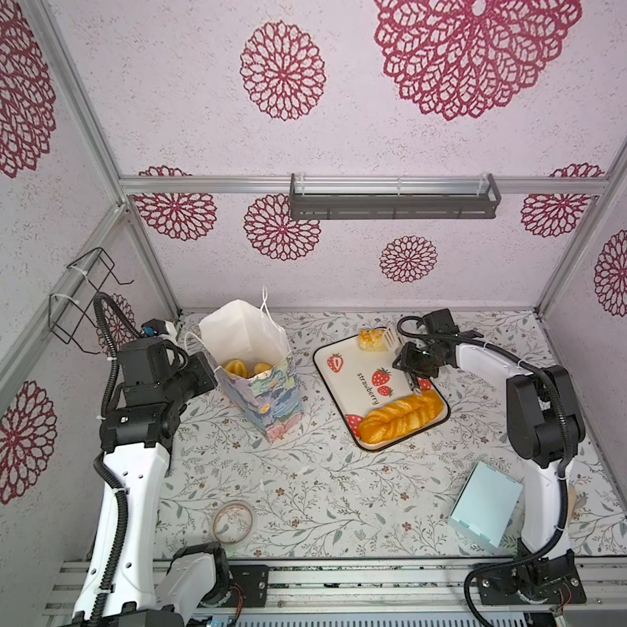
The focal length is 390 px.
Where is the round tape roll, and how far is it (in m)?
(232, 522), 0.838 m
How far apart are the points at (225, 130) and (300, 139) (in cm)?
16.4
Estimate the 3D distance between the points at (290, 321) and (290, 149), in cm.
49.7
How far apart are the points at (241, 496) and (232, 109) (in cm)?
84.5
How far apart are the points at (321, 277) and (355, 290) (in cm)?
11.9
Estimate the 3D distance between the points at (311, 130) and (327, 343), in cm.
55.2
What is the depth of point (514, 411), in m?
0.59
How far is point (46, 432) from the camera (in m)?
0.75
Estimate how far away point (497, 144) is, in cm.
89.0
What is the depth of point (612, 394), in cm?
97.8
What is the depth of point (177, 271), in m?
1.16
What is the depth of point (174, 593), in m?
0.52
